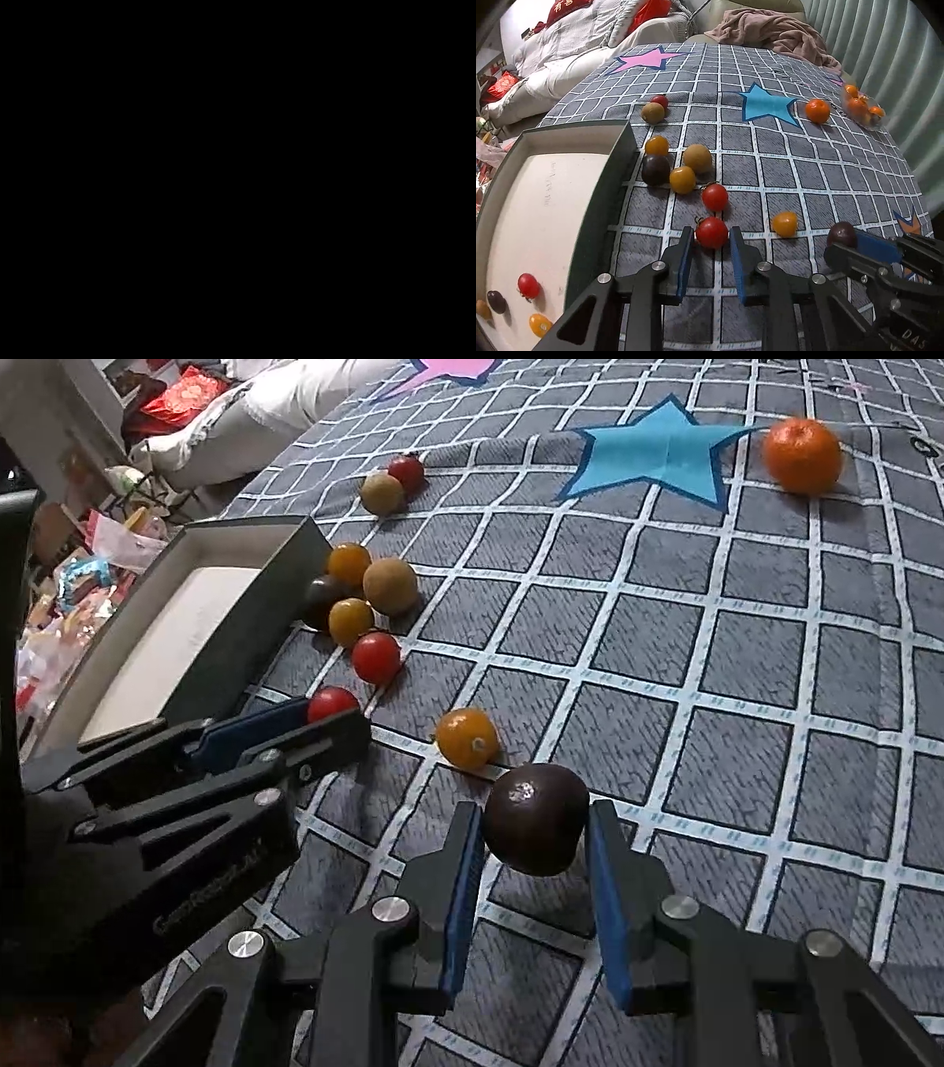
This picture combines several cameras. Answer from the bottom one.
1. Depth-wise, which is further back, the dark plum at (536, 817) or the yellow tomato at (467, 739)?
the yellow tomato
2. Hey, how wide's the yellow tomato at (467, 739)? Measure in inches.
0.8 in
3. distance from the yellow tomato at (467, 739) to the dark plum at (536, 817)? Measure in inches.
1.9 in
